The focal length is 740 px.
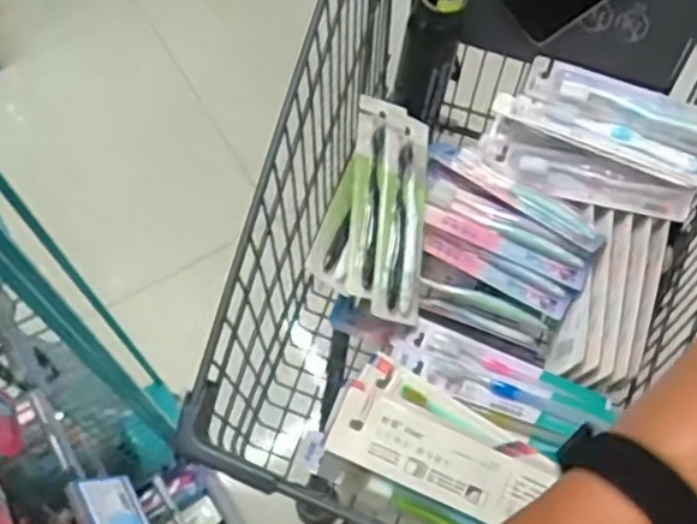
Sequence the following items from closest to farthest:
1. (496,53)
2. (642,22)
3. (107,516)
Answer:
(107,516)
(642,22)
(496,53)

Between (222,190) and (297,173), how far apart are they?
1.124m

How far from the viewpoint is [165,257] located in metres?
1.858

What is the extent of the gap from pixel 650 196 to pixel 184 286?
2.629ft

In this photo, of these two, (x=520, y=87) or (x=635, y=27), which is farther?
(x=520, y=87)

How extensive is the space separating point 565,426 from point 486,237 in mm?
226

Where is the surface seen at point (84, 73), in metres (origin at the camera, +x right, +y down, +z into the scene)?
(-0.587, -0.419, 1.653)

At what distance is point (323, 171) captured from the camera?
75.4 cm

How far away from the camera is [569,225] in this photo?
0.830 m

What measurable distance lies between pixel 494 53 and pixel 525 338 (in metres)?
0.344

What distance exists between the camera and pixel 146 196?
1795mm

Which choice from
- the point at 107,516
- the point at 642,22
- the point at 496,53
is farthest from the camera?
the point at 496,53

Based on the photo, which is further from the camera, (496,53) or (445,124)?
(445,124)

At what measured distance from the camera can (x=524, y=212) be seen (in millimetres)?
840

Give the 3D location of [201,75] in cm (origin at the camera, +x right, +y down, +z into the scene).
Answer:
(-27.2, -34.5, 137.2)

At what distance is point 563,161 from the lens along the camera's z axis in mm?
871

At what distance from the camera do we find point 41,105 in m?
1.686

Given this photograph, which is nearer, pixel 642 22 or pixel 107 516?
pixel 107 516

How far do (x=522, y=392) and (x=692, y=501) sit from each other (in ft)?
1.503

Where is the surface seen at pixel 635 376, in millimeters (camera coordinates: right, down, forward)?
(290, 116, 750)

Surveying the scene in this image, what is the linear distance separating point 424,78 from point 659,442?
2.290ft

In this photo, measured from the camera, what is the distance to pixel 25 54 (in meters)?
1.628

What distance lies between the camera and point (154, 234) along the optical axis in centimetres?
184.0
